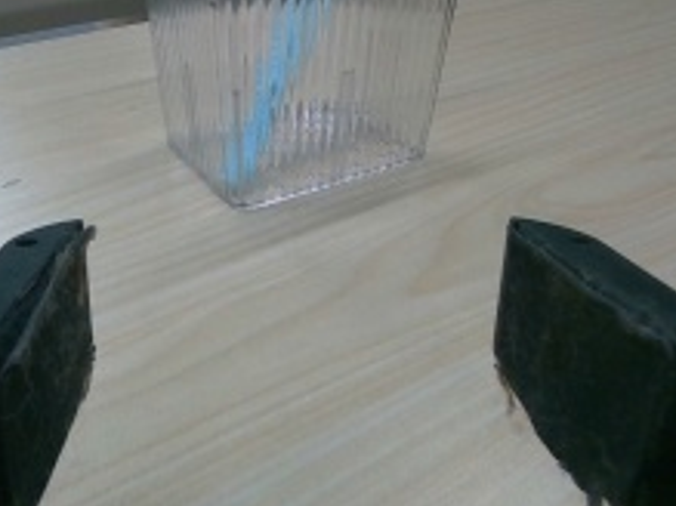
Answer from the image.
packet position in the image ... Not visible.
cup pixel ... (x=300, y=32)
